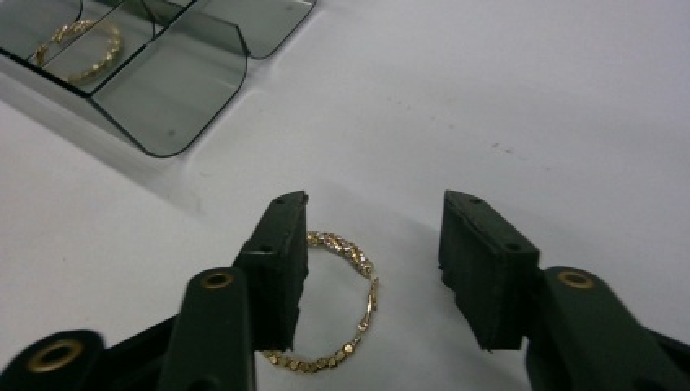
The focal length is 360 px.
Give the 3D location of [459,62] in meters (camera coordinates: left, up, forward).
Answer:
(-0.051, 0.058, 0.156)

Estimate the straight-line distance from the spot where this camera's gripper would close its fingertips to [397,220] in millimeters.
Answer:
15

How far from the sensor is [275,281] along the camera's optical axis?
2.67 inches

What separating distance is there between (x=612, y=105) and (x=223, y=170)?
0.155 metres

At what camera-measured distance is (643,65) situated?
0.145 m

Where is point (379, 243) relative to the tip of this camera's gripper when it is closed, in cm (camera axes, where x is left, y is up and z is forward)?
(-0.3, -1.0, 0.8)

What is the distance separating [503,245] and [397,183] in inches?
2.51

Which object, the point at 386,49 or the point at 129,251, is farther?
the point at 386,49

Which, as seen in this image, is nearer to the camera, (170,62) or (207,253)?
(207,253)

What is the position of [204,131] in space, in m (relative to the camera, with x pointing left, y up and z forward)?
(0.060, 0.027, 0.152)

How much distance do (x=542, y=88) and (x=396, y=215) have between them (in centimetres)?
8.4

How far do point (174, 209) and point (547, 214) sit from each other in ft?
0.441

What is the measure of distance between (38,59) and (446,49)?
0.204m

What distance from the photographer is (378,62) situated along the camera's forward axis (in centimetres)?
16.0

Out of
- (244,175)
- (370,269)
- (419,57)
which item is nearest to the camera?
(370,269)

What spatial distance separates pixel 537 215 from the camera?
120 millimetres

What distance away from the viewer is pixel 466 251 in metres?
0.082

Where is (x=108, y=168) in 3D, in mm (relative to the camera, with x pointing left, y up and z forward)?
(99, 11, 147)

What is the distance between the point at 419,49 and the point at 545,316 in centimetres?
13.3

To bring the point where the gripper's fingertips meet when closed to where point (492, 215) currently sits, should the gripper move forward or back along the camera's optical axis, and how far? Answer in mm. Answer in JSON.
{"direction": "back", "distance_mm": 30}

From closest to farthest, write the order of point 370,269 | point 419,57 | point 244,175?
1. point 370,269
2. point 244,175
3. point 419,57

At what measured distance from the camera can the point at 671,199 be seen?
0.117 m

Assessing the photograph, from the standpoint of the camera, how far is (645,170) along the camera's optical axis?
0.405 ft

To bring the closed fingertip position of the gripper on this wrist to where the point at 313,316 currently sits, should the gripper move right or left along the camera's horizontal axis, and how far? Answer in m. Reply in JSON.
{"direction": "left", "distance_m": 0.019}

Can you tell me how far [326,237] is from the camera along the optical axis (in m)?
0.123

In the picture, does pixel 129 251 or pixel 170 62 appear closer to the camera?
pixel 129 251

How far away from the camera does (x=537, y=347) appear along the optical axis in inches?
2.60
